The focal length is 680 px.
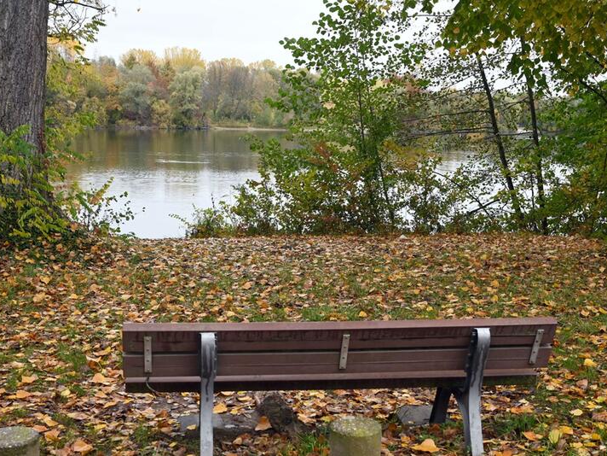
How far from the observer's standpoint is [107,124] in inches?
2518

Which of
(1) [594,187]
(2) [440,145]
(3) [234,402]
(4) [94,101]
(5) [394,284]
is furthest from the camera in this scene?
(4) [94,101]

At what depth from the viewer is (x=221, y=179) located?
2757 centimetres

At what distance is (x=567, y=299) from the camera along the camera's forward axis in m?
7.32

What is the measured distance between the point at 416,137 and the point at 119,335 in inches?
445

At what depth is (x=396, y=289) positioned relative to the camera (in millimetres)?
7858

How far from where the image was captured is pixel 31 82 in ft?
28.8

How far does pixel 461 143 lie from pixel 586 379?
12.6 metres

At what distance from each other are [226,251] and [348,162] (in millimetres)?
4905

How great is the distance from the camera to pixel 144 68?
70.9m

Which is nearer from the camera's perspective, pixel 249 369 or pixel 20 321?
pixel 249 369

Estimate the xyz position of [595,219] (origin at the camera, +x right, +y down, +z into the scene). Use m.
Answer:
(5.56, -0.15, 12.91)

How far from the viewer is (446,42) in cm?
980

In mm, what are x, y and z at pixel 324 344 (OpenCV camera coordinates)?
(112, 625, 3635)

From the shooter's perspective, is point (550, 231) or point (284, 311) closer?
point (284, 311)

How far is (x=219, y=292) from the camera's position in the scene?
25.3 feet

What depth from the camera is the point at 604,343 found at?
5.91 m

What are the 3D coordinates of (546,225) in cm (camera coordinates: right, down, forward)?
(531, -7, 1483)

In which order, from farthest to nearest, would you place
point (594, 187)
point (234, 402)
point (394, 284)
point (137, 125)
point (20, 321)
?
1. point (137, 125)
2. point (594, 187)
3. point (394, 284)
4. point (20, 321)
5. point (234, 402)

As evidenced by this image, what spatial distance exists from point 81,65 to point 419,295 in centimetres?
1058

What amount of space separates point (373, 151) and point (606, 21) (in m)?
7.15

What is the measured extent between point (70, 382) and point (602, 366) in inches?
163
